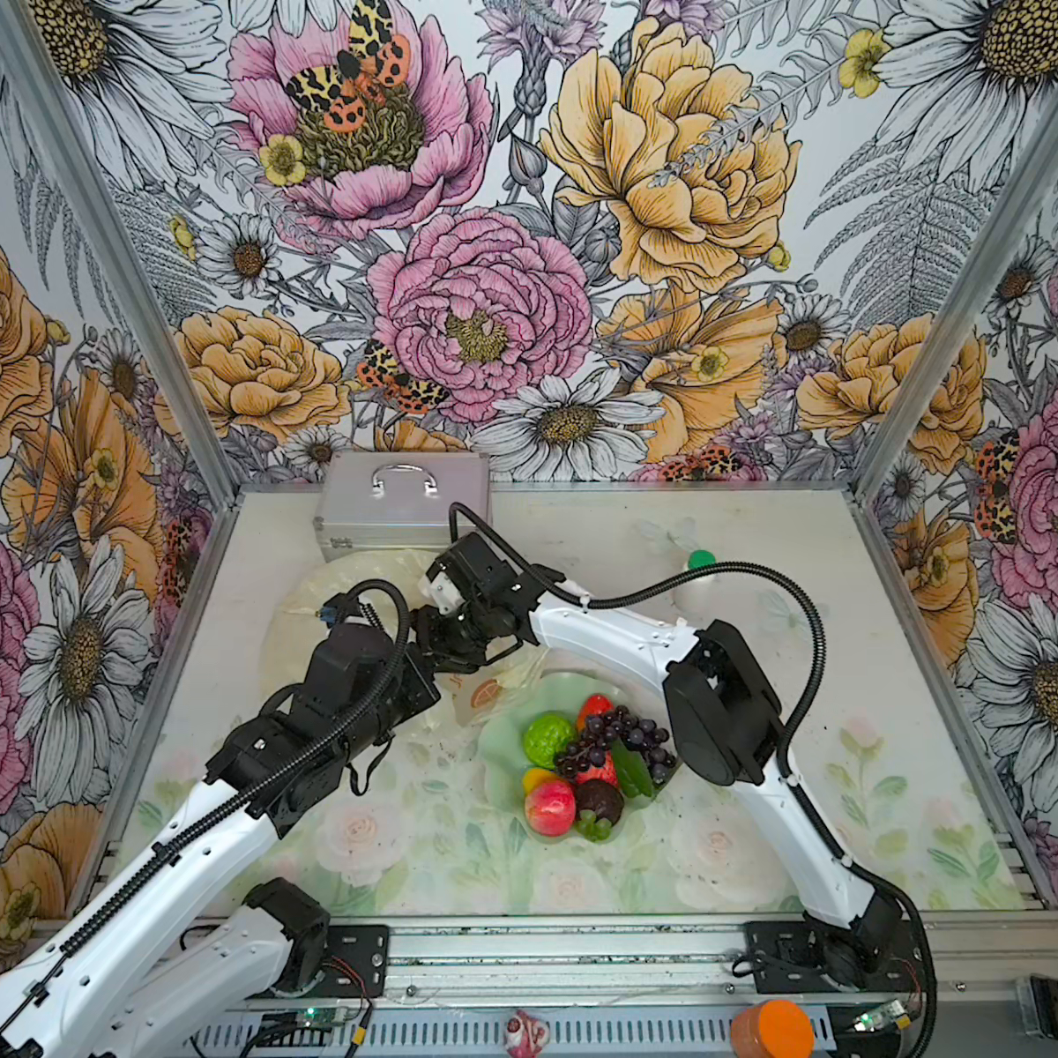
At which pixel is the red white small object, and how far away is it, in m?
(525, 1037), 0.668 m
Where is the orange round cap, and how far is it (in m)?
(778, 1028), 0.625 m
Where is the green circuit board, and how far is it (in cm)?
(893, 1014), 72.0 cm
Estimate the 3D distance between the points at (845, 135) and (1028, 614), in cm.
67.0
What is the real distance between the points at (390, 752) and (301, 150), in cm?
75.2
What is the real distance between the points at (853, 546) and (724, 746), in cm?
74.6
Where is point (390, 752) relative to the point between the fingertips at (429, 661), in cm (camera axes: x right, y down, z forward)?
-2.3, 6.9, -12.0
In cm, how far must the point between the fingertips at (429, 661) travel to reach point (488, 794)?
19.5
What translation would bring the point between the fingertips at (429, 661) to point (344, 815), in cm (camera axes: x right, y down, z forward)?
-12.0, 21.0, 7.8
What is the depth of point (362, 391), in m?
1.13
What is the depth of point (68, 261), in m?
0.85
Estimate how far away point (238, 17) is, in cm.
75.3
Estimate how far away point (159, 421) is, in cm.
106.6
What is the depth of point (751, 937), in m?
0.76
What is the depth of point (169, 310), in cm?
102.0
